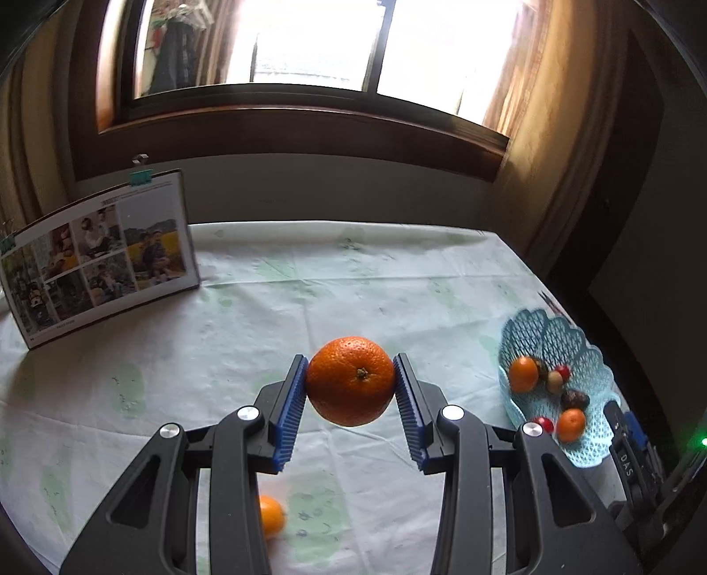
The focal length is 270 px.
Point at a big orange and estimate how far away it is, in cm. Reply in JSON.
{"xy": [349, 384], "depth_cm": 10.1}
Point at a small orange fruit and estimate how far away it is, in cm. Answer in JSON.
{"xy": [524, 374], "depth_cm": 24.4}
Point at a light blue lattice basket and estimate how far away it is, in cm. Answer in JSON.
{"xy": [536, 334], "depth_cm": 30.0}
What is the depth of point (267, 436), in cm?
6.8
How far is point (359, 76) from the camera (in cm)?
59.3
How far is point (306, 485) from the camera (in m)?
0.171
